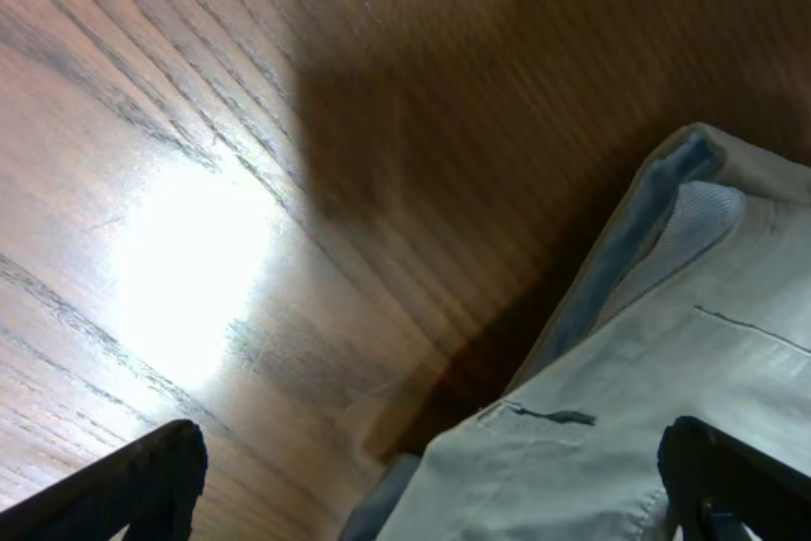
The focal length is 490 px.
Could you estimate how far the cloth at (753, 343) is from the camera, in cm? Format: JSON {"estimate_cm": 16.8}
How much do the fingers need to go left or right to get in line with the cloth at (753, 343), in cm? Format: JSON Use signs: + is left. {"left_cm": -11.2}
